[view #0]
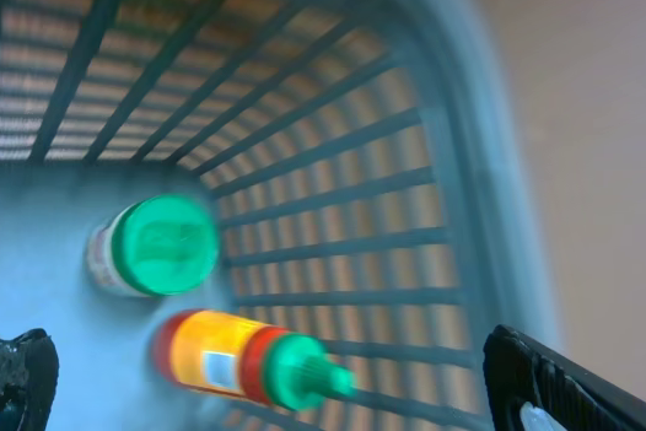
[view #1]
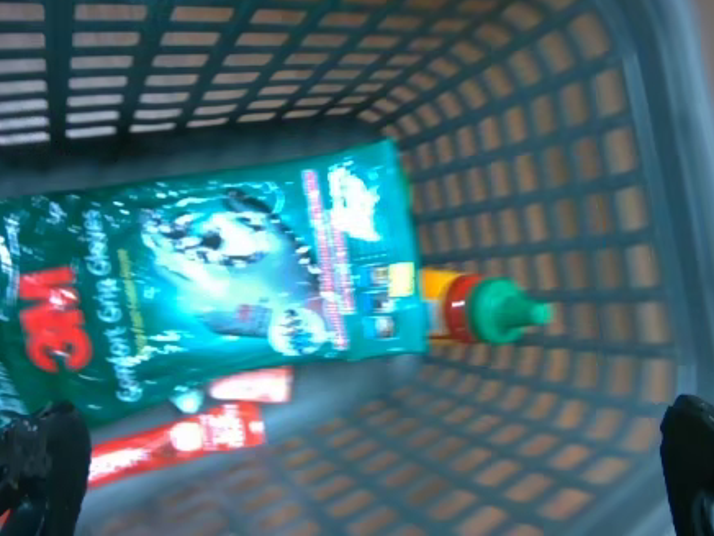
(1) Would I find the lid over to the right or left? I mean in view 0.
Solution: left
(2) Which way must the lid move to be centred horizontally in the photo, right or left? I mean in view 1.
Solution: left
